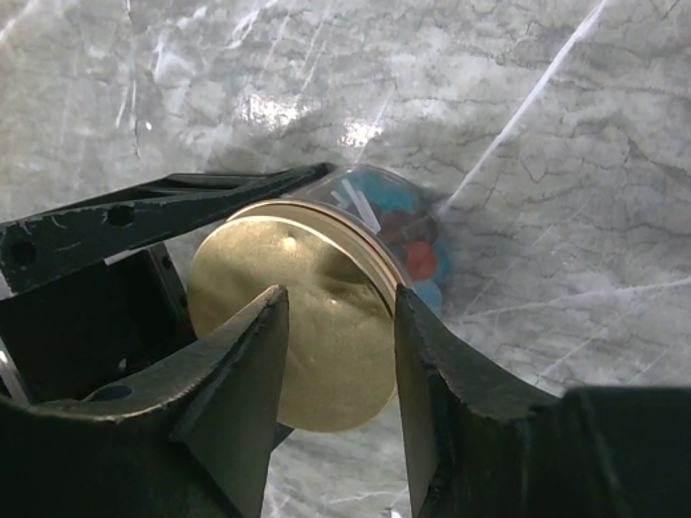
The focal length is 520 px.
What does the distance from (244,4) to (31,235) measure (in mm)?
118

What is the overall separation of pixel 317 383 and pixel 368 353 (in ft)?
0.081

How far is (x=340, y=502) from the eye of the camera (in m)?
0.312

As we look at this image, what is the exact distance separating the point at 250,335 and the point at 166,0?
181 mm

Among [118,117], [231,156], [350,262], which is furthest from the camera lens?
[118,117]

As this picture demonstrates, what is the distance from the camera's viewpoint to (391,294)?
15.2 cm

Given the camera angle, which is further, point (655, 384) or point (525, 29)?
point (655, 384)

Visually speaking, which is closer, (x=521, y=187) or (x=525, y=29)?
(x=525, y=29)

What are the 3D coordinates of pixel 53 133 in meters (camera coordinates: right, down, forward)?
(-0.163, -0.070, 0.290)

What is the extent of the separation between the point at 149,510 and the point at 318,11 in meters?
0.179

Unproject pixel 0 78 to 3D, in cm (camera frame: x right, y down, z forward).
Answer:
(-19.5, -10.2, 29.2)

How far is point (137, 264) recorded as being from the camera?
0.223m

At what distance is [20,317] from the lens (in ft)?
0.555

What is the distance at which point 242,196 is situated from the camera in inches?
7.82

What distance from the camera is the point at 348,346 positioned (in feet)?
0.536

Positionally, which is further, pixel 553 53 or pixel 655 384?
pixel 655 384

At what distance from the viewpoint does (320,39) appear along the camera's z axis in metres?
0.197

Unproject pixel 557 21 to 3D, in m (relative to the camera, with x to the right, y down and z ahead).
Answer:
(0.067, -0.075, 0.159)

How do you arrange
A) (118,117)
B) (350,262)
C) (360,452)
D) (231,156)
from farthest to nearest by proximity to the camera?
(360,452) > (118,117) > (231,156) > (350,262)

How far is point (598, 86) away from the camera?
161 millimetres

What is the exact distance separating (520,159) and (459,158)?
0.072 feet

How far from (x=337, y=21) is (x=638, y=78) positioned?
0.346 ft

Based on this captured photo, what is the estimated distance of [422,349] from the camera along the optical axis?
9.8 cm
